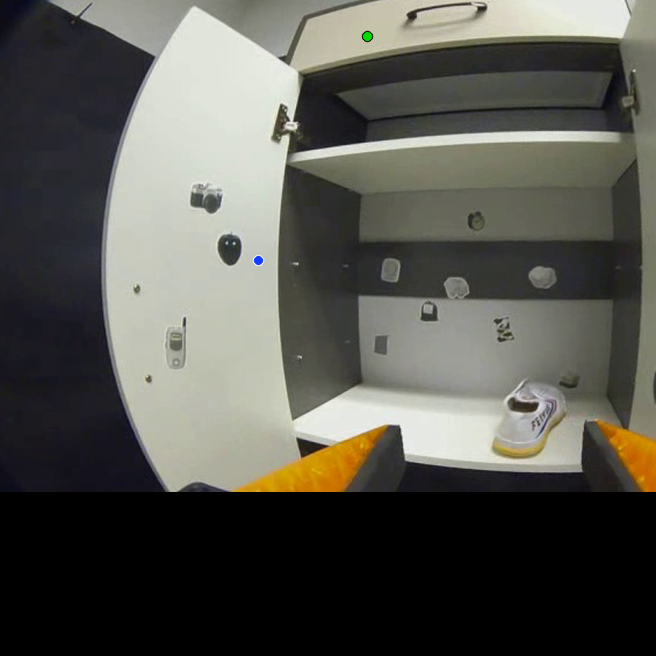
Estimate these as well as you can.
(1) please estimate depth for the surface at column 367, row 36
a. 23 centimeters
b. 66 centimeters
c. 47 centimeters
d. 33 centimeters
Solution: c
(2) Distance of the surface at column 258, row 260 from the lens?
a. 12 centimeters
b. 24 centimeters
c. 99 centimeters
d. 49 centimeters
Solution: d
